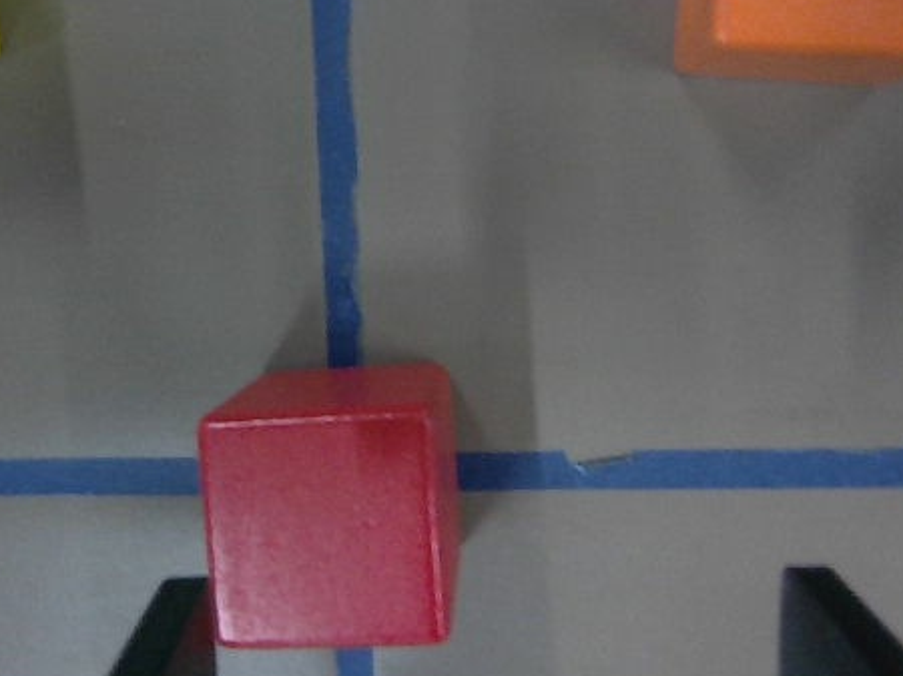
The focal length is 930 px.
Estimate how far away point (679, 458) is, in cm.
22.9
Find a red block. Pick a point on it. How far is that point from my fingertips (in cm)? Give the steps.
Where the fingertips would meet: at (490, 592), depth ≈ 16.0 cm
Red block: at (330, 466), depth ≈ 18.9 cm
Forward = object depth − fingertip depth = 18.9 − 16.0 = 2.9 cm
Right of the fingertips ≈ -3.0 cm
Down from the fingertips ≈ -1.5 cm
Straight-line distance = √(forward² + right² + down²) = √(2.9² + (-3.0)² + (-1.5)²) = 4.4 cm
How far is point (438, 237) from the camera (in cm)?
23.2
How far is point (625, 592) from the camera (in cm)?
23.3
